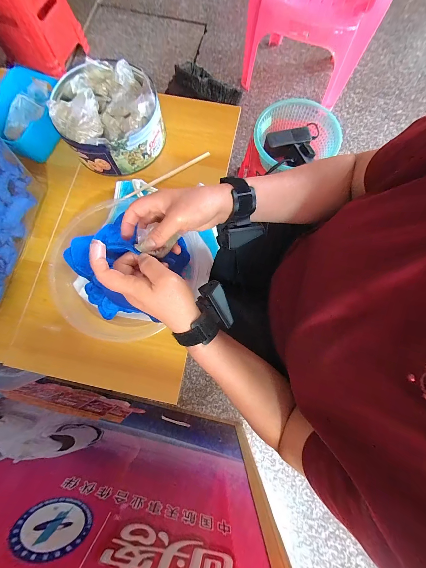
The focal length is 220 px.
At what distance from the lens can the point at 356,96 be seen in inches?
40.47

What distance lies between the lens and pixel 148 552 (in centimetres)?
28.4

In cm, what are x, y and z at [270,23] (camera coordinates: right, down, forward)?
(20.5, -92.6, 79.6)

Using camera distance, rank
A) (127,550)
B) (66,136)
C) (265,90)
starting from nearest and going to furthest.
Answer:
(127,550), (66,136), (265,90)

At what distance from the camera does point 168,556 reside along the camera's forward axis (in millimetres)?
287

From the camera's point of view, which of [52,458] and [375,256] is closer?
[375,256]

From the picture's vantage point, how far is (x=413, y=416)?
0.161 meters

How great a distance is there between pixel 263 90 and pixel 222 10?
0.471 meters

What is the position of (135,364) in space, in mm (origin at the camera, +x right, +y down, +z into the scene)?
(-126, 131, 366)

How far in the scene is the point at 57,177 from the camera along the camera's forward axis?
445 mm

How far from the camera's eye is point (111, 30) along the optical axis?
1.084 metres

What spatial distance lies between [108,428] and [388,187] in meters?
0.708

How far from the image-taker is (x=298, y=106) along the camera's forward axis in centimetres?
64.7

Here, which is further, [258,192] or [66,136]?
[66,136]

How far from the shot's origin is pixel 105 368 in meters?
0.363

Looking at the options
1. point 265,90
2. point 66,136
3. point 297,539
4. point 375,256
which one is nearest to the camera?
point 375,256

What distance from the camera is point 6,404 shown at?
0.543 meters

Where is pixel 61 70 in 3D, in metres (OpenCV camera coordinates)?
(-0.665, -0.940, 0.984)

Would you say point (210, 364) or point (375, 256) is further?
point (210, 364)

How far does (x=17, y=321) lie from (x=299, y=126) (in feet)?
2.813

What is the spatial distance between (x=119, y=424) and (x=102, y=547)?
324 mm

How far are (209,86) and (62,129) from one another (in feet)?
1.906
